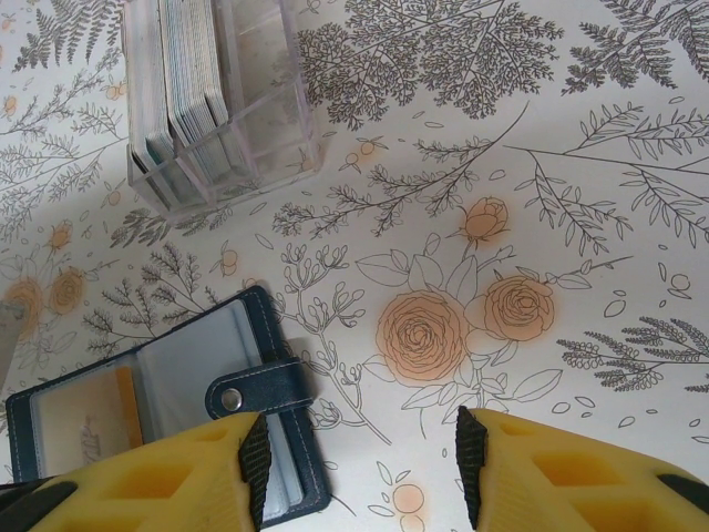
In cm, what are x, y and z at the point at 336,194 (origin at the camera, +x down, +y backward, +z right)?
(-3.5, -21.1, -1.1)

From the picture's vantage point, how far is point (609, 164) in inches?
6.74

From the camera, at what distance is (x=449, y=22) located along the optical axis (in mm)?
208

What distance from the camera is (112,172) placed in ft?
0.885

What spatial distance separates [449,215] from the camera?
7.48 inches

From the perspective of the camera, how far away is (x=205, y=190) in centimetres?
22.0

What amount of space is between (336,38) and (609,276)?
0.178 m

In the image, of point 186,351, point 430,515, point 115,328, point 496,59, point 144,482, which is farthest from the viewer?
point 115,328

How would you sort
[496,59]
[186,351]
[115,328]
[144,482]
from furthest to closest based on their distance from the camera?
[115,328]
[186,351]
[496,59]
[144,482]

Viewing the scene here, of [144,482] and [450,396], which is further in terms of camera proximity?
[450,396]

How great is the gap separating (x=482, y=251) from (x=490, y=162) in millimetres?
40

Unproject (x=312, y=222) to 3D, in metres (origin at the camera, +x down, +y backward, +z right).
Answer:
(-0.021, -0.213, -0.022)

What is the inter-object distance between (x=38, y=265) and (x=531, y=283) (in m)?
0.296

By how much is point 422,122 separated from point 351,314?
0.313 feet

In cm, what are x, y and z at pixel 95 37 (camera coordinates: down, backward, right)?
(-16.2, -30.3, -18.5)

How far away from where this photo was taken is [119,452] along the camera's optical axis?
0.705 feet

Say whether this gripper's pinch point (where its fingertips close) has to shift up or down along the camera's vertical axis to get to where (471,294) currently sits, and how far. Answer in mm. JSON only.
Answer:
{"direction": "up", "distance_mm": 24}

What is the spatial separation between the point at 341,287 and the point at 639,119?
14.1cm

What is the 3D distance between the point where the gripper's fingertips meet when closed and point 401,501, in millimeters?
102

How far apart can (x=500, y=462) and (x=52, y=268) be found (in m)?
0.299

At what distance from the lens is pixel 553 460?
0.231 ft

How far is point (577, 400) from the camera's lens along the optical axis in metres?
0.160

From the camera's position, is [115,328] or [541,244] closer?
[541,244]

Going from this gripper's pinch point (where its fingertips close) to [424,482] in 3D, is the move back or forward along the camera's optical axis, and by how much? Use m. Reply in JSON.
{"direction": "forward", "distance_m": 0.079}

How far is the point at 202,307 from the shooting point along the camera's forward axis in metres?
0.226

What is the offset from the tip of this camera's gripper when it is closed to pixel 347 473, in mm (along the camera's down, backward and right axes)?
(53, -91, -6)

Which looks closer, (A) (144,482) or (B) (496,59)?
(A) (144,482)
